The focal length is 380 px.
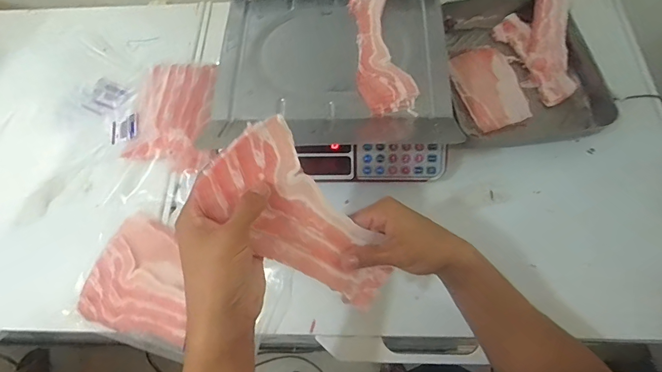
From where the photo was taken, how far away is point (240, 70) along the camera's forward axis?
58.0 cm

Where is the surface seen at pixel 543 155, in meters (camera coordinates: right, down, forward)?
(0.345, -0.049, 0.623)

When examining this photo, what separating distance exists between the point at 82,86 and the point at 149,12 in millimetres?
215

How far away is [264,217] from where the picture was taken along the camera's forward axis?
1.170ft

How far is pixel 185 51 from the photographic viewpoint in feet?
2.458

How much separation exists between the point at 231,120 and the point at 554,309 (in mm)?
527

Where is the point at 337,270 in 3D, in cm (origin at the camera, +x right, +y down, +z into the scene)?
(0.7, 8.7, 39.5)

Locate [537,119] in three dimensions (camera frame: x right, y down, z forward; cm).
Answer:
(33.3, -10.8, 62.0)

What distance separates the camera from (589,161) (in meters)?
0.603

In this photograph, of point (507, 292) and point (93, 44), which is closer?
point (507, 292)

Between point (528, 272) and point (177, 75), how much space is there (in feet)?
2.147

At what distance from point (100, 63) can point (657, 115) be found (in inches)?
38.19

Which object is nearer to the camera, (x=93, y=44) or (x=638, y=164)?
(x=638, y=164)

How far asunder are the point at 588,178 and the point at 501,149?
13.8 cm

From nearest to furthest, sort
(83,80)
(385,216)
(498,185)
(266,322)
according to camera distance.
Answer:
(385,216) → (266,322) → (498,185) → (83,80)

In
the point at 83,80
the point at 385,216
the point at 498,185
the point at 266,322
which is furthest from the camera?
the point at 83,80

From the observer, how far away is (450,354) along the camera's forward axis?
1.688ft

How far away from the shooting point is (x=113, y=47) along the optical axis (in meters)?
0.760

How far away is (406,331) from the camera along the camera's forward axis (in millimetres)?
538

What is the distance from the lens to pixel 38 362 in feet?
4.802

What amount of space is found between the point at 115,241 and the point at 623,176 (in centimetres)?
78.8

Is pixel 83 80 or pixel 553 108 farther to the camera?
pixel 83 80

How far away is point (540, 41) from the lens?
0.684 meters
